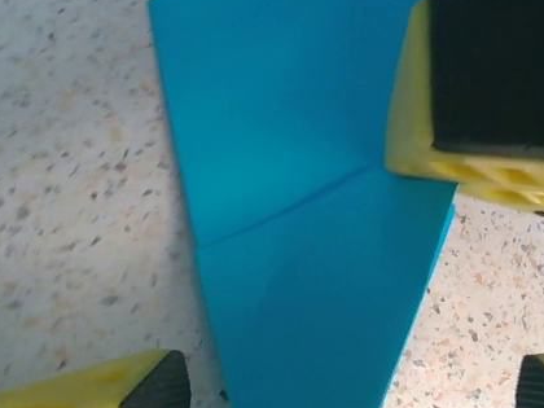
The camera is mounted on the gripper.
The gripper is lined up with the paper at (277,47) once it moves 2.8 centimetres to the left and 3.6 centimetres up.
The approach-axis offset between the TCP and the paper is 12.0 centimetres.
